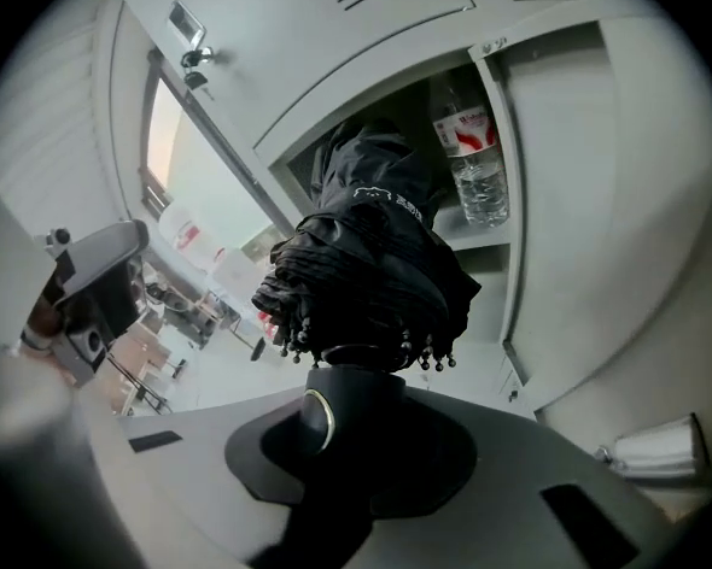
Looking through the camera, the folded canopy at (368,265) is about 8.0 centimetres away.
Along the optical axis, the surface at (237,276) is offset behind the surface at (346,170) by 102.1 centimetres.
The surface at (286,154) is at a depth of 19.2 centimetres.
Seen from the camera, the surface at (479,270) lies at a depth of 43.6 centimetres.
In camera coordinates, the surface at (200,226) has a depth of 97.9 centimetres.
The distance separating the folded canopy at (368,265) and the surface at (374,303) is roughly 1.7 centimetres.
